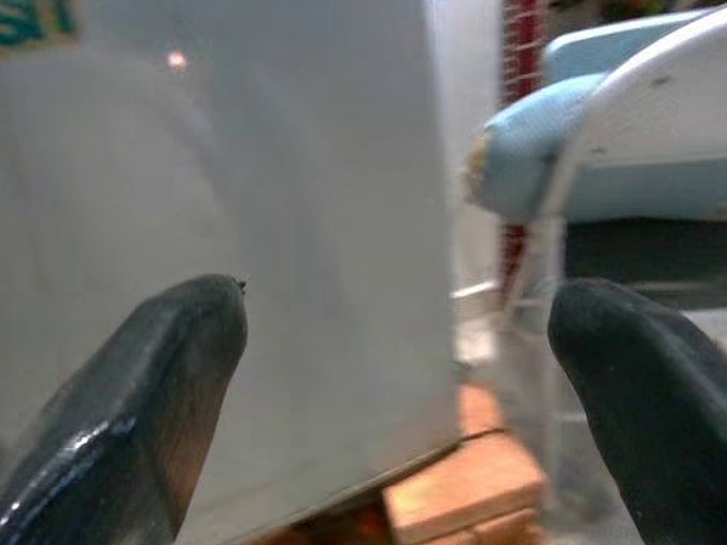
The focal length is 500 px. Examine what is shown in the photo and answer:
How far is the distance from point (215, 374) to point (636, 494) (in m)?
0.071

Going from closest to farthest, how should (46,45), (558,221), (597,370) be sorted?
(597,370), (46,45), (558,221)

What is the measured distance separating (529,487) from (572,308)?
724 millimetres

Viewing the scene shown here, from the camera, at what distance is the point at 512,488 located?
27.80 inches

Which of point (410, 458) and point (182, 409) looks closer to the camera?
point (182, 409)

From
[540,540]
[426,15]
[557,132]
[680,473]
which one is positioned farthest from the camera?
[540,540]

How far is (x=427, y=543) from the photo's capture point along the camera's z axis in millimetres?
726

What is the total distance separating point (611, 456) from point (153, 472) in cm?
7.3

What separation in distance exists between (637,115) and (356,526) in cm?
75.8

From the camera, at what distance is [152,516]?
0.067 metres

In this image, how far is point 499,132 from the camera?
0.585m

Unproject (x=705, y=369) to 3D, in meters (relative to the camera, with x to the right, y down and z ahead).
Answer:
(0.045, 0.013, 0.064)

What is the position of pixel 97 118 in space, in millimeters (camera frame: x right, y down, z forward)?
(-191, -111, 356)

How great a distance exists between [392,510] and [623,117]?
57.4cm

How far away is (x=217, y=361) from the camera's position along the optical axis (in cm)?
8.5

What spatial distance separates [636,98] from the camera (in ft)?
1.447

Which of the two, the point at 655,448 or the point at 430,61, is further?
the point at 430,61

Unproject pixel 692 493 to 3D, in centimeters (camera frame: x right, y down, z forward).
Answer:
(4.3, 2.9, 6.3)

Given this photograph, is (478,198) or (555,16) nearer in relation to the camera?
(478,198)

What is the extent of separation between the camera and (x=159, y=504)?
68 millimetres

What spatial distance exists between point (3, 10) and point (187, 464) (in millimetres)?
353

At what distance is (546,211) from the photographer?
2.034 feet

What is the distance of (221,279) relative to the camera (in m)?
0.095
